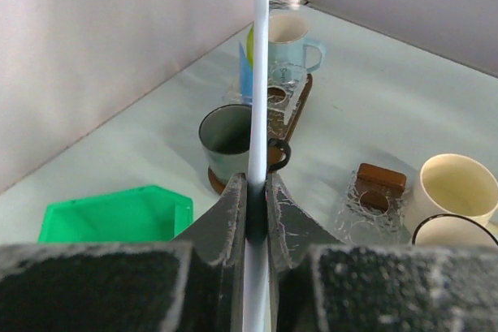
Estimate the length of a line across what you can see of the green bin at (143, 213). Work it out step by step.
Real size ~ 18.5 cm
Edges: (44, 214), (192, 213)
Apparent size = sqrt((192 - 44)**2 + (214 - 213)**2) = 148 px
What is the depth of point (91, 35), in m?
0.573
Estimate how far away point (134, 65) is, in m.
0.659
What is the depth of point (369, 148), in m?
0.564
